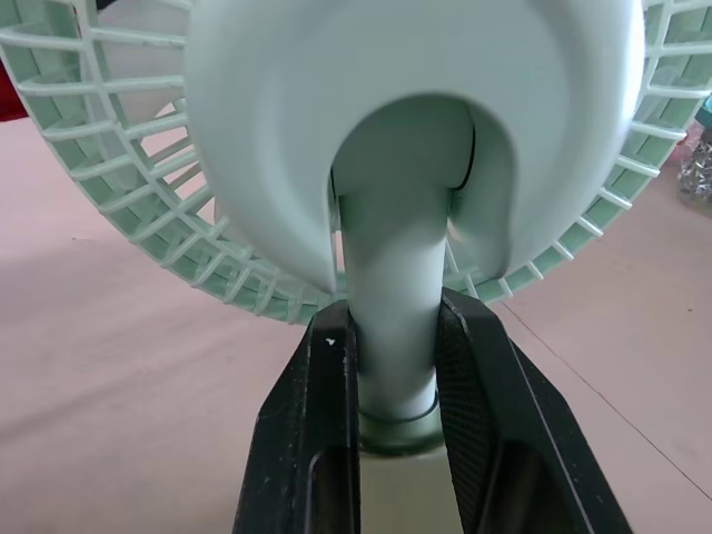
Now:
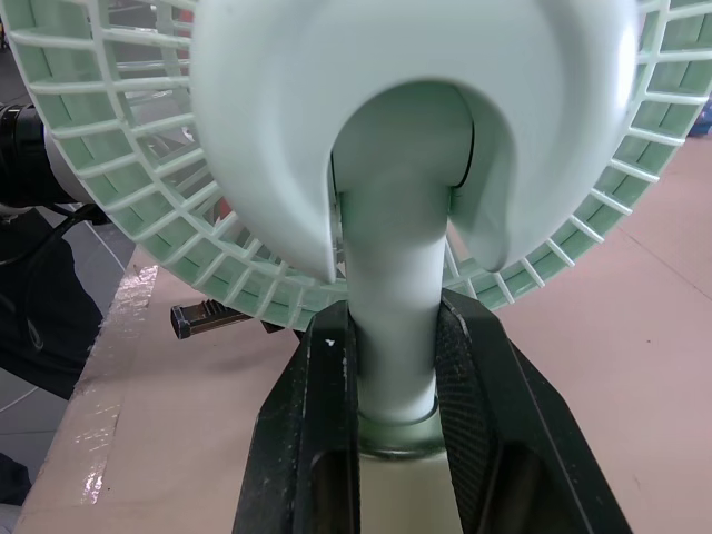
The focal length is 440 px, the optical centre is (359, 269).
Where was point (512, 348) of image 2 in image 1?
on the gripper
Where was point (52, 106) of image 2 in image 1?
moved
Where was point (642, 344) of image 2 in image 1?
hidden
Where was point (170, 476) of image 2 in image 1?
out of view
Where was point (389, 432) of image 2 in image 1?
moved
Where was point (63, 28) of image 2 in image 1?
moved
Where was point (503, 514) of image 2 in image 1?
on the gripper
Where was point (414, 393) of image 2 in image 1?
moved
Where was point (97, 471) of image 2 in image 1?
out of view
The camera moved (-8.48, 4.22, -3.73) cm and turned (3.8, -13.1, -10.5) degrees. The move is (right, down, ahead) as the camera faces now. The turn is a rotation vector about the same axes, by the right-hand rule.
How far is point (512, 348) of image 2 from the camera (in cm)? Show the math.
Match in image 1: it moves with the camera, so can't triangulate
Depth by eye ≈ 6.9 cm
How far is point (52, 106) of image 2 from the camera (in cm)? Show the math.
Match in image 1: it moved, so can't triangulate
Depth by eye ≈ 7.7 cm
